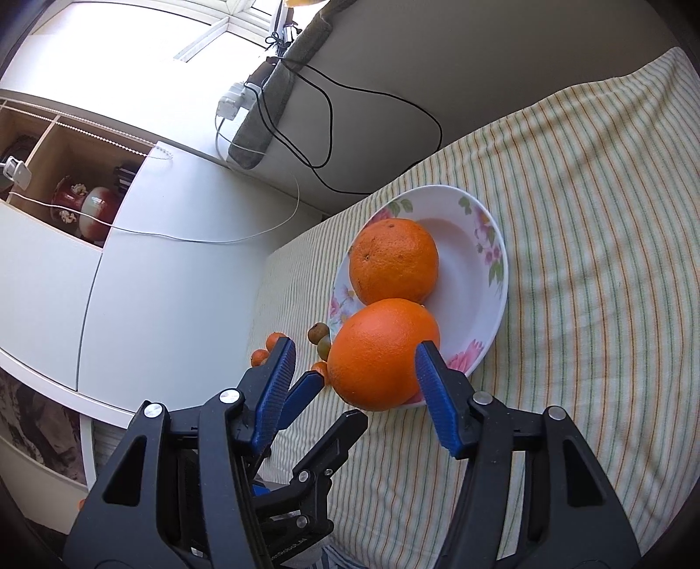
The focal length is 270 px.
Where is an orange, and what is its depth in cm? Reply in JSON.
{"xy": [372, 352], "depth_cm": 13.8}
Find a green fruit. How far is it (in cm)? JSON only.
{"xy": [322, 344], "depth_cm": 27.2}
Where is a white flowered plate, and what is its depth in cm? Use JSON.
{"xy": [467, 299], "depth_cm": 17.6}
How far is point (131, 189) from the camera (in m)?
0.437
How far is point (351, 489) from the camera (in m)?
0.200
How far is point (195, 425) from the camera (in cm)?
6.2
